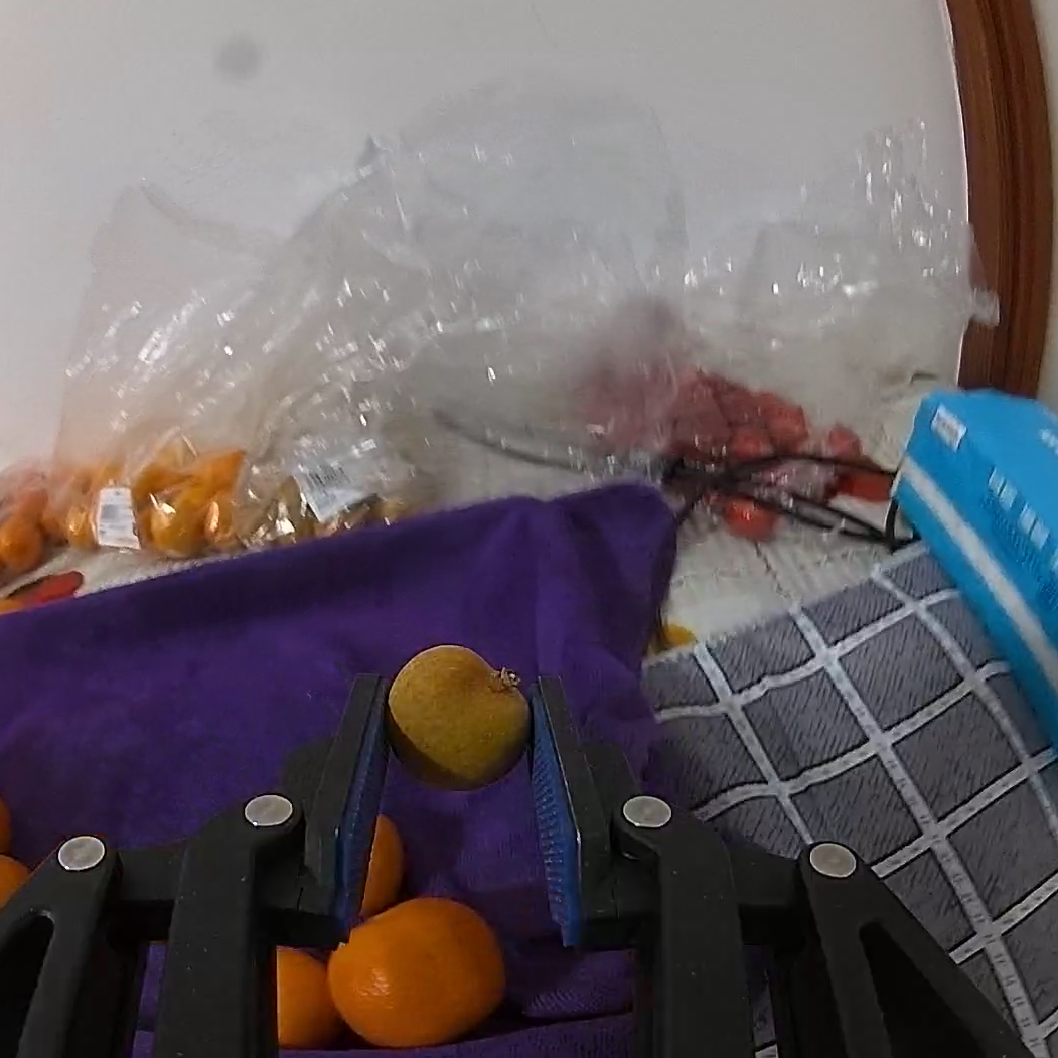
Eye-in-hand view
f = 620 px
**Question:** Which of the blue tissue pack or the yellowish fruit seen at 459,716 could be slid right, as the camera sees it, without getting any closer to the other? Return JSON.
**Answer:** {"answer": "the blue tissue pack"}

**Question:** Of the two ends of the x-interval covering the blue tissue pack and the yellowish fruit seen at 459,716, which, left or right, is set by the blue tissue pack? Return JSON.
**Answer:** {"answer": "right"}

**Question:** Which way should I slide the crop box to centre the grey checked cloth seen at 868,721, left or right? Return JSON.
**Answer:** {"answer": "right"}

